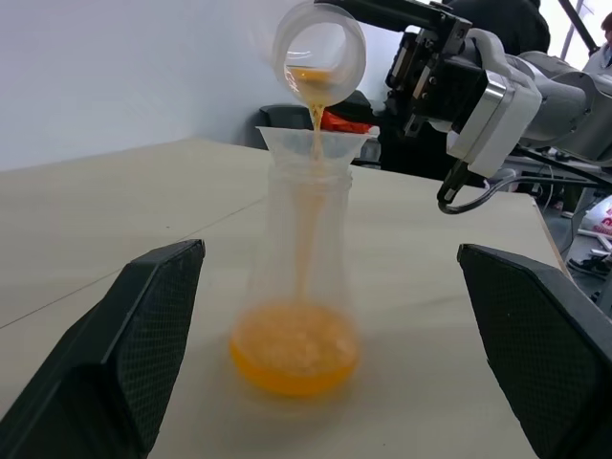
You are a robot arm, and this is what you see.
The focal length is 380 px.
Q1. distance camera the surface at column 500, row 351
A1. roughly 7.9 cm

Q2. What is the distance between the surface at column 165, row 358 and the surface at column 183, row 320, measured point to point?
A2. roughly 1.1 cm

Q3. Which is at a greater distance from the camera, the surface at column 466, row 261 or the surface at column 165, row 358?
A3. the surface at column 466, row 261

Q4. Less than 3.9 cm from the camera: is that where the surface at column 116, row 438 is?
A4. no

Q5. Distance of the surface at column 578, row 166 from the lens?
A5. roughly 30.6 cm

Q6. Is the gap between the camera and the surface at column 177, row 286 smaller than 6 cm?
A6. no

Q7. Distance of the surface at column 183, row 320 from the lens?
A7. roughly 8.4 cm

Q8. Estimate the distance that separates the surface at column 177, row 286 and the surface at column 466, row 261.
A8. roughly 7.2 cm

